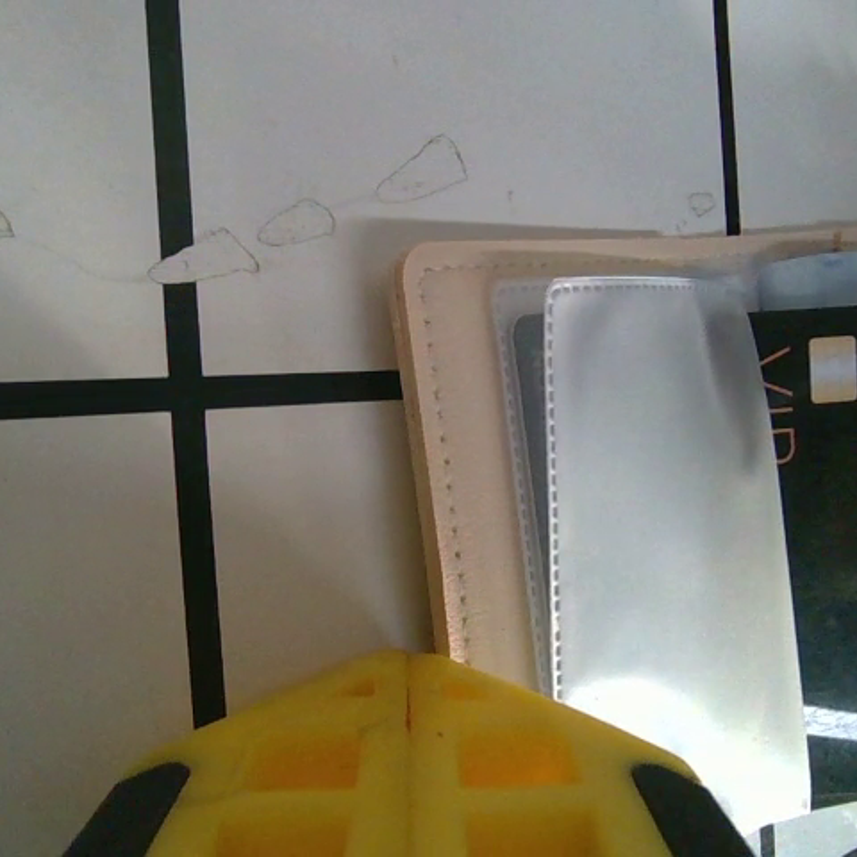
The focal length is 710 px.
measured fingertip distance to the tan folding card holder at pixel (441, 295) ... 5.3cm.
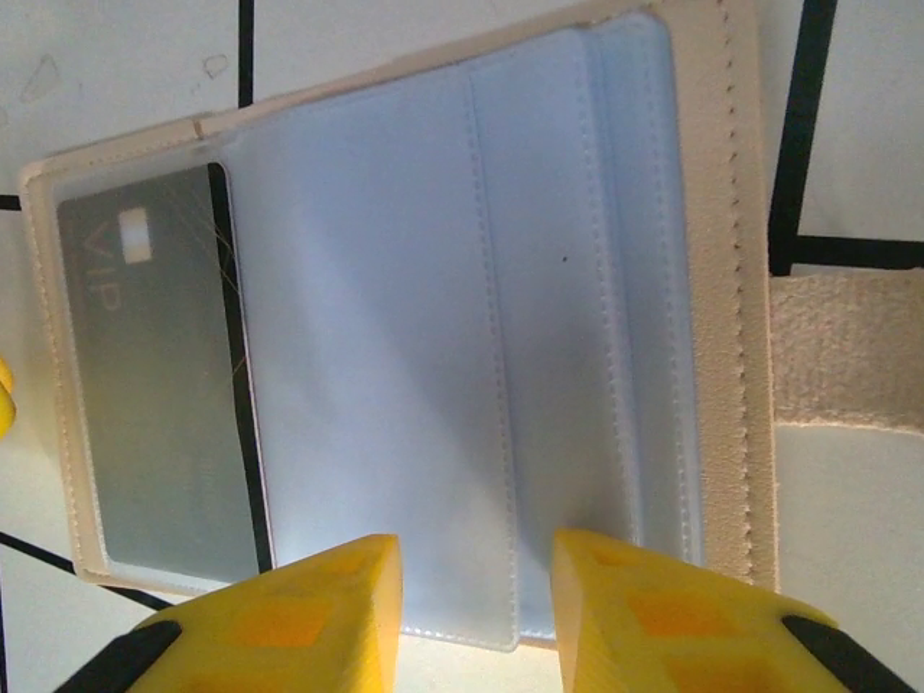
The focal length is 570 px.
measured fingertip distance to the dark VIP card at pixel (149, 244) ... 9.4cm.
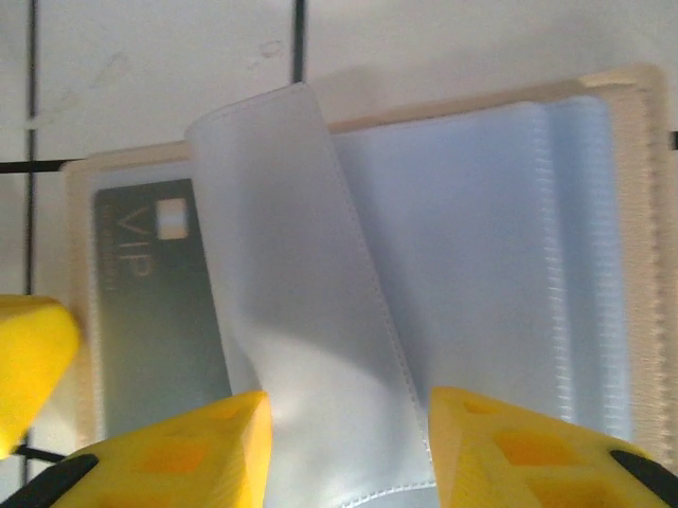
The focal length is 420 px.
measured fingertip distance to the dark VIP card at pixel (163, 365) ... 5.9cm.
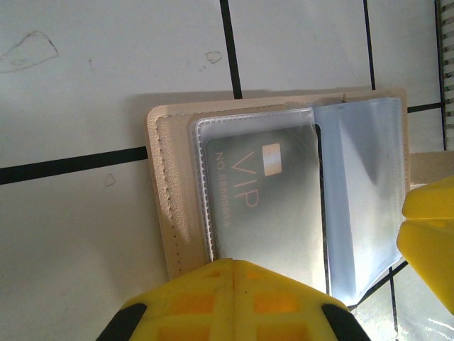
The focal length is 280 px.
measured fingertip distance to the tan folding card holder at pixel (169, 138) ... 4.9cm.
